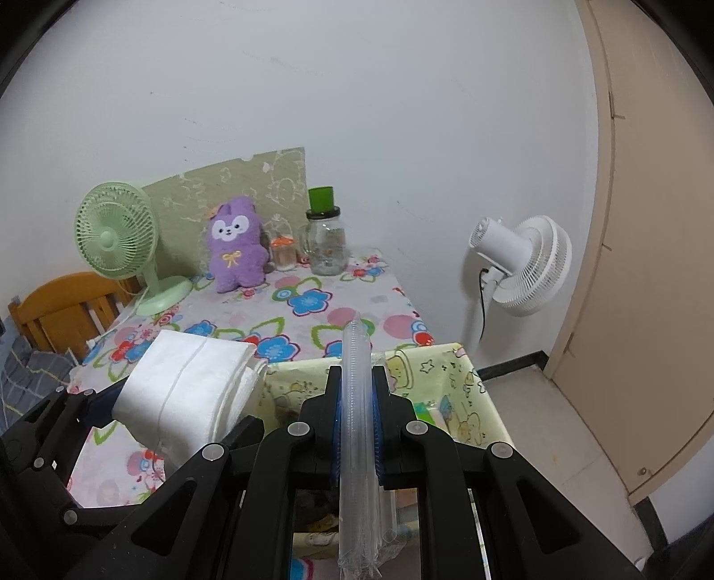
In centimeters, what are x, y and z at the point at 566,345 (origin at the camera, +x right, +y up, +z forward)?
(98.0, -18.3, 98.9)

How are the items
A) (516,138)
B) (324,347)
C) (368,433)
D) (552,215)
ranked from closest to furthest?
(368,433), (324,347), (516,138), (552,215)

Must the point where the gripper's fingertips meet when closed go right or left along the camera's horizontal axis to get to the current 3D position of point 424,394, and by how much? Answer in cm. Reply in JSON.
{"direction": "right", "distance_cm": 6.8}

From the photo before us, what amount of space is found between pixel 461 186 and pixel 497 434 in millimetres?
698

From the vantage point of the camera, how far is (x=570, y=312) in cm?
94.2

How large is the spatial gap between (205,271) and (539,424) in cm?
140.4

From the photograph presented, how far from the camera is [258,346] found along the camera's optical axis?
0.409m

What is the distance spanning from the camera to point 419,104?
54.4cm

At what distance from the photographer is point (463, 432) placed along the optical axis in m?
0.207

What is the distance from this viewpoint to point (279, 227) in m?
0.668

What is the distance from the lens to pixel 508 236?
1.942 ft

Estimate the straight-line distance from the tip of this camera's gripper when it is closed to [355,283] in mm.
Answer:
440

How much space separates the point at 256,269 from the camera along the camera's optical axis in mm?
578

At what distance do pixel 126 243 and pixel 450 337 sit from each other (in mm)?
1009

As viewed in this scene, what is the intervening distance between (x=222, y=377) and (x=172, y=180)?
694 mm

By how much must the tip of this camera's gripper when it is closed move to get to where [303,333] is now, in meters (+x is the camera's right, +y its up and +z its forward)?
(-0.083, -0.008, 0.300)

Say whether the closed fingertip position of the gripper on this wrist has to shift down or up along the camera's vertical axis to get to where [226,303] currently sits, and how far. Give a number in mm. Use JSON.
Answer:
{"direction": "up", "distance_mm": 43}

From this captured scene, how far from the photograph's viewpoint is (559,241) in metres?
0.511

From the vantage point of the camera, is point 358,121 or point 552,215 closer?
point 358,121

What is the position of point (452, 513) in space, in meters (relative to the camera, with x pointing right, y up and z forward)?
(0.021, -0.045, 0.044)

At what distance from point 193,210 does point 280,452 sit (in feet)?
2.372

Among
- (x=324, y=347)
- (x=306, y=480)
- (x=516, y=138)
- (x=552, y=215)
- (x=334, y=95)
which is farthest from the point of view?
(x=552, y=215)

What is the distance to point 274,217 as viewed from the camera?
0.652m

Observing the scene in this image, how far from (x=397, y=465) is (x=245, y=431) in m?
0.071

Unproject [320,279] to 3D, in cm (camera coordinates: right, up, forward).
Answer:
(-7.4, 5.7, 58.5)

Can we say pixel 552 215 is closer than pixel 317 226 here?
No
